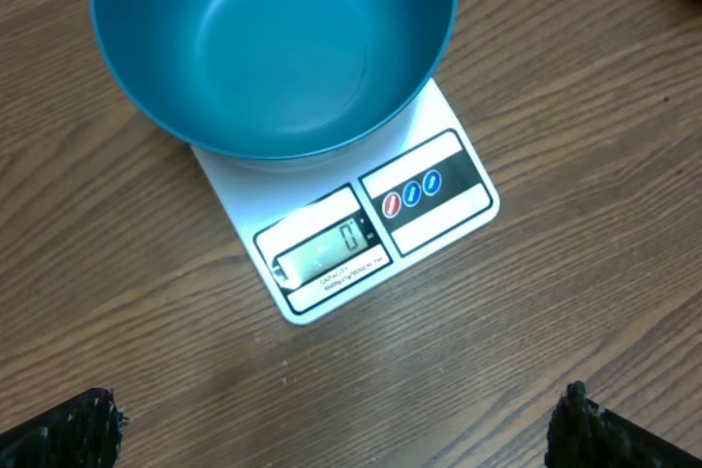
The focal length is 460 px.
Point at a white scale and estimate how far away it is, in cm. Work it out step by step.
Position in the image: (347, 212)
Endpoints: (241, 241), (459, 124)
Apparent span = √((459 - 241)² + (241 - 124)²) = 247 px
True span ≈ 15.1 cm
Distance from the camera = focal length × true span / apparent span = 460 × 15.1 / 247 = 28.1 cm
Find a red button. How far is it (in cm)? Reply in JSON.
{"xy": [391, 201], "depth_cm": 27.7}
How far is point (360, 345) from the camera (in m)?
0.286
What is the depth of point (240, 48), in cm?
26.8
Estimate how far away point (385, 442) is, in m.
0.280
